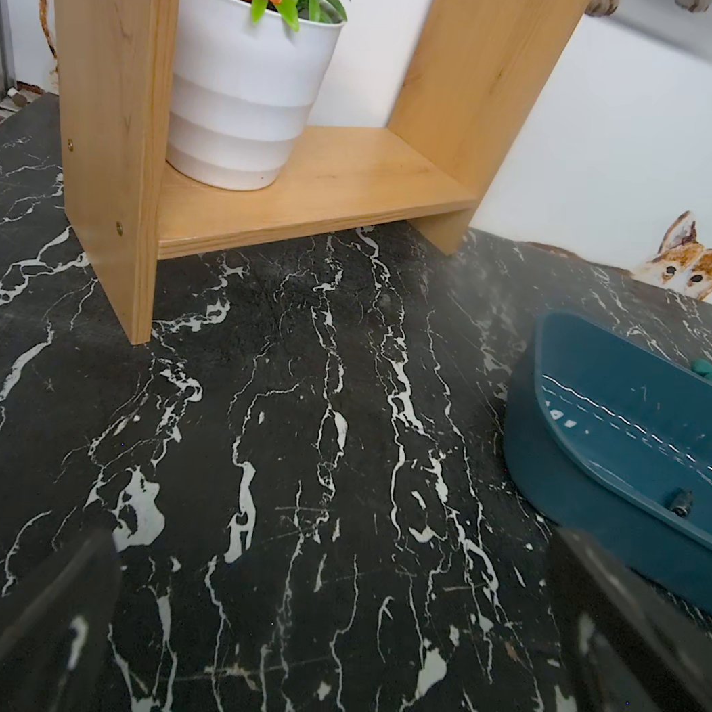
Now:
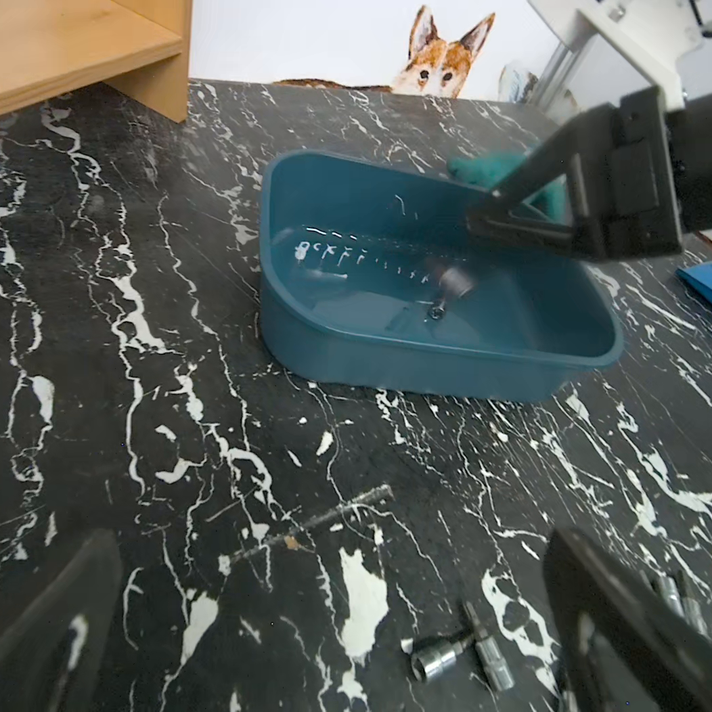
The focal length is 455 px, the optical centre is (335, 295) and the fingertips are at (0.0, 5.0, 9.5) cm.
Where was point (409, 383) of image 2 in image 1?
[643, 559]
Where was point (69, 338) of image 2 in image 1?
[359, 393]
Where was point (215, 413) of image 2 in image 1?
[457, 502]
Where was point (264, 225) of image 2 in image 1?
[536, 364]
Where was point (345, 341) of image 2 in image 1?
[598, 488]
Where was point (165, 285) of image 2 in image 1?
[427, 381]
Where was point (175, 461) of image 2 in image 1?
[424, 526]
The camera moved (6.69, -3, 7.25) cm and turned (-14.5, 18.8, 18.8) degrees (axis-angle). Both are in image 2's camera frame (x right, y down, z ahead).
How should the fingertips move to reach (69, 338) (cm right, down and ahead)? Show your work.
Match in image 1: (359, 393)
Lens distortion: small
Without the rotation = (359, 393) rotated by (14.5, -18.8, -18.8) degrees = (222, 290)
Disparity in x = 222 − 69 = 153 px
Pixels from centre = 222 − 335 = -113 px
Depth = (focal length × move right − pixels from centre × move ahead) ÷ disparity = (455 × 6.69 − (-113) × 7.25) ÷ 153 = (3043.95 − (-819.25)) ÷ 153 = 3863.2 ÷ 153 = 25.2 cm
Right of the camera ≈ -14.7 cm
Down from the camera ≈ 2.2 cm
Offset = (right, down, depth) − fingertips = (-14.7, 2.2, 25.2) − (0.0, 5.0, 9.5) = (-14.7, -2.8, 15.7) cm
Would closing now pinch that exact spot? no
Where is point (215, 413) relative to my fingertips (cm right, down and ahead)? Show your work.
Match in image 1: (457, 502)
Lens distortion: small
Without the rotation = (457, 502) rotated by (14.5, -18.8, -18.8) degrees = (339, 349)
Disparity in x = 339 − 215 = 124 px
Pixels from centre = 339 − 335 = 4 px
Depth = (focal length × move right − pixels from centre × move ahead) ÷ disparity = (455 × 6.69 − 4 × 7.25) ÷ 124 = (3043.95 − 29) ÷ 124 = 3014.95 ÷ 124 = 24.3 cm
Right of the camera ≈ -6.4 cm
Down from the camera ≈ 5.9 cm
Offset = (right, down, depth) − fingertips = (-6.4, 5.9, 24.3) − (0.0, 5.0, 9.5) = (-6.4, 0.9, 14.8) cm
Would closing now pinch that exact spot? no
